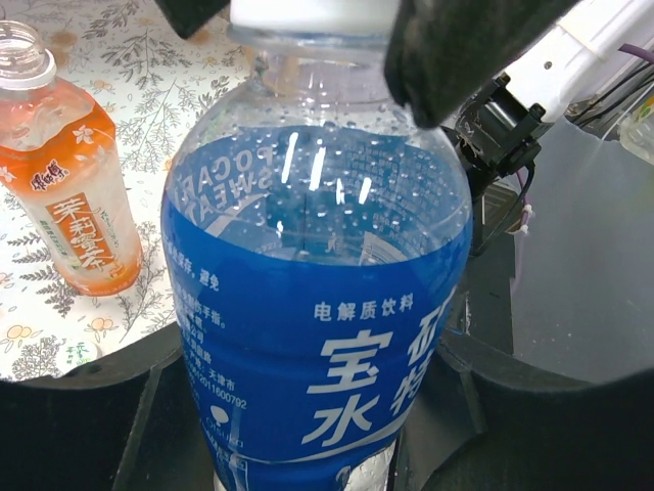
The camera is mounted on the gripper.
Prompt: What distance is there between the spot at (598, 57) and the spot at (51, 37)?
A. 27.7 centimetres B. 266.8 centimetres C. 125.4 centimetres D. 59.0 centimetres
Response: D

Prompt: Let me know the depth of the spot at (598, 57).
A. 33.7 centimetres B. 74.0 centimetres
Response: A

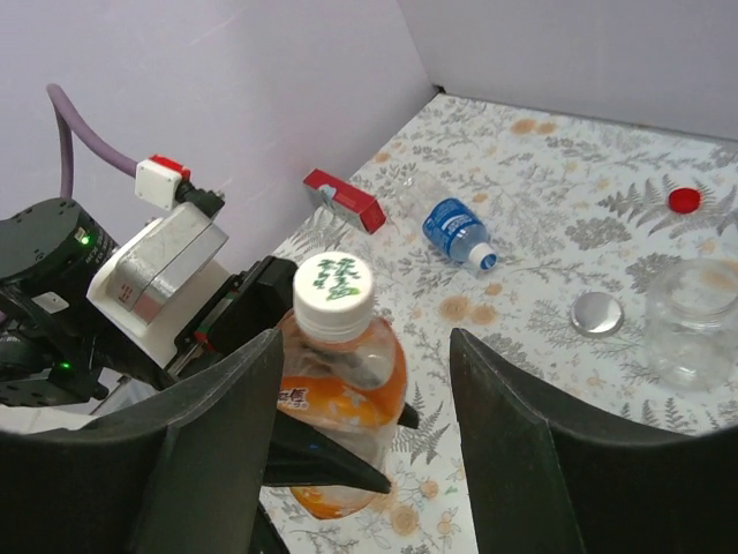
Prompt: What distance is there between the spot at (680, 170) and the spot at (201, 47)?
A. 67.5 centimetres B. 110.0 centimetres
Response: A

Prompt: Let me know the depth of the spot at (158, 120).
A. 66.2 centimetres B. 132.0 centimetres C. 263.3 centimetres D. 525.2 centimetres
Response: A

